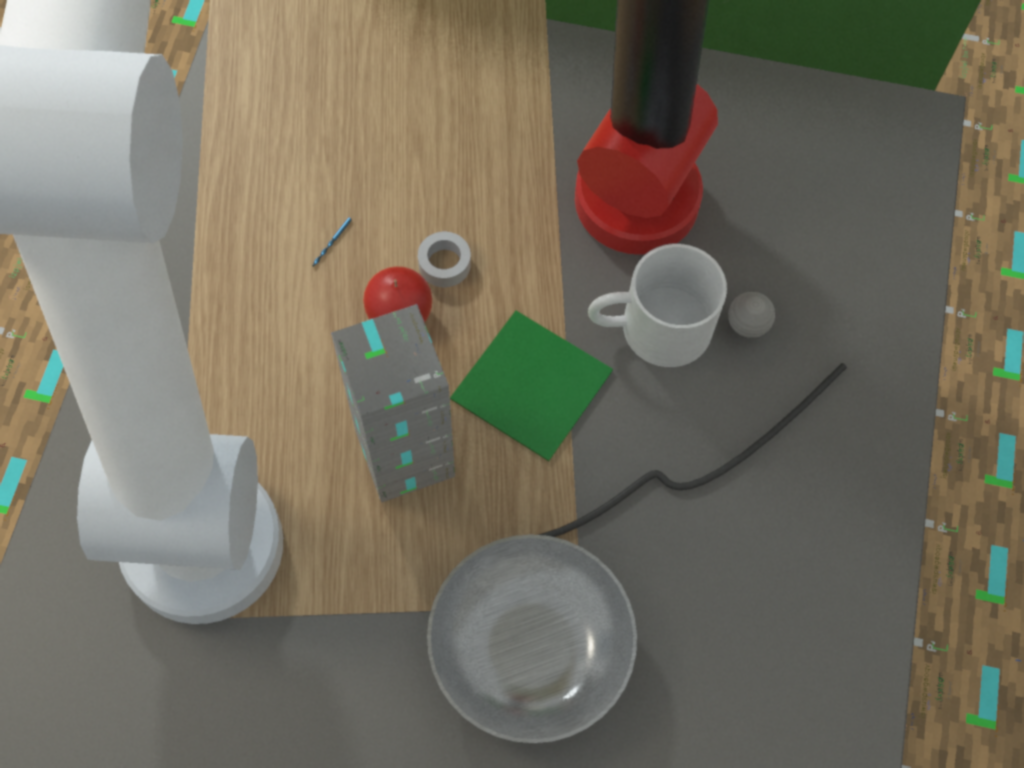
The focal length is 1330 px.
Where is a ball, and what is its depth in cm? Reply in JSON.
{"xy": [751, 314], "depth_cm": 121.8}
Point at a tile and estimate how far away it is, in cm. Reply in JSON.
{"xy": [531, 385], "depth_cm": 122.4}
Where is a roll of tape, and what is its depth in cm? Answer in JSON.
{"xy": [444, 244], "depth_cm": 127.5}
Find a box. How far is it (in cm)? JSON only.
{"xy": [397, 401], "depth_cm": 99.6}
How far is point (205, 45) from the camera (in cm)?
137.6
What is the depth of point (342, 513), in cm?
117.7
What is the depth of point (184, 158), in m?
1.32
